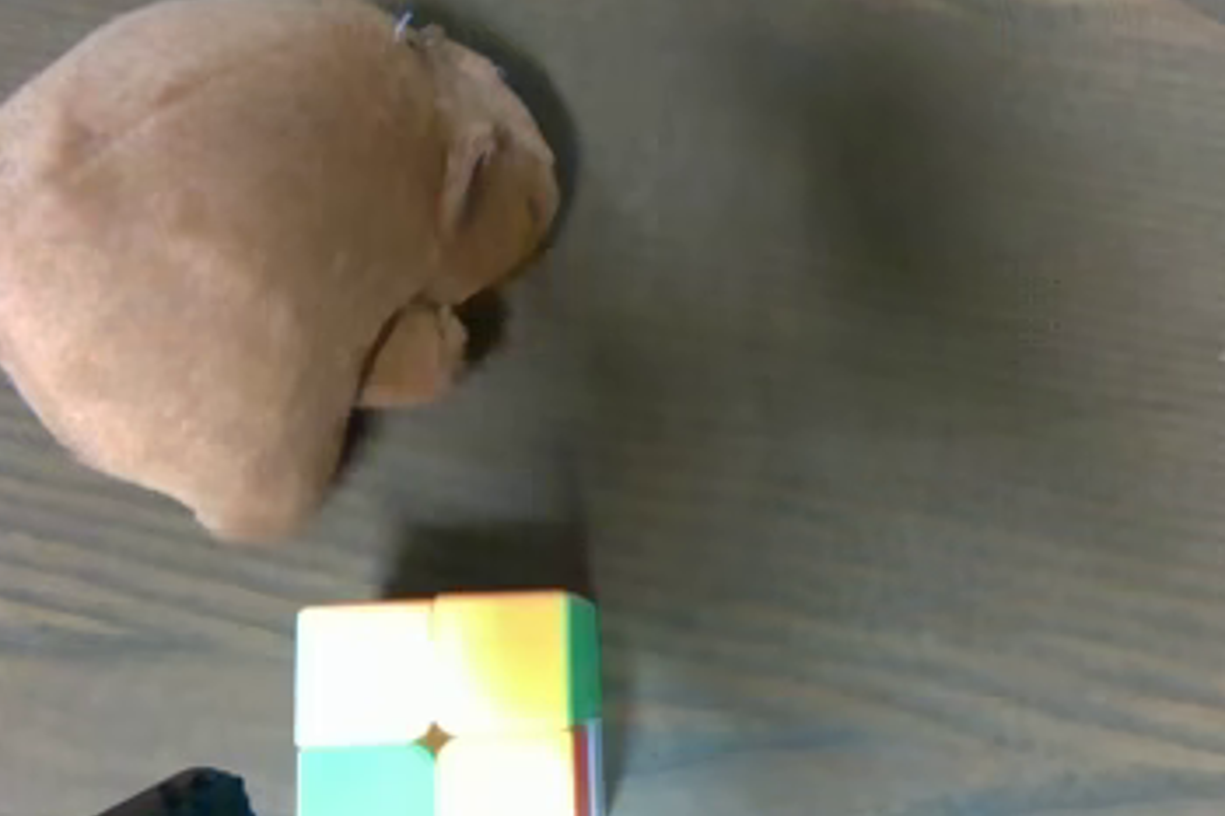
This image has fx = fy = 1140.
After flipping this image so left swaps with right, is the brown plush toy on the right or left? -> right
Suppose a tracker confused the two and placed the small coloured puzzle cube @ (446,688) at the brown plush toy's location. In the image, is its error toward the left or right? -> left
